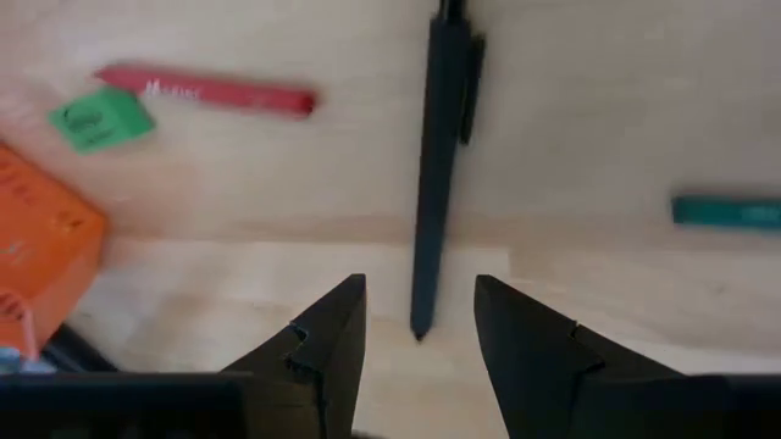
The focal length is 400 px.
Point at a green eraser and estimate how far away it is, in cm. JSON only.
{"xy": [104, 120], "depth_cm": 15.6}
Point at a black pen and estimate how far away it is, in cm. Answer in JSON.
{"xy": [457, 48], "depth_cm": 9.5}
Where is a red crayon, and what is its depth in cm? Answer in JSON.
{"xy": [237, 93], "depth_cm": 12.6}
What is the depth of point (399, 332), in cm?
19.5
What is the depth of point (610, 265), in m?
0.127
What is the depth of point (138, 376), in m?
0.035
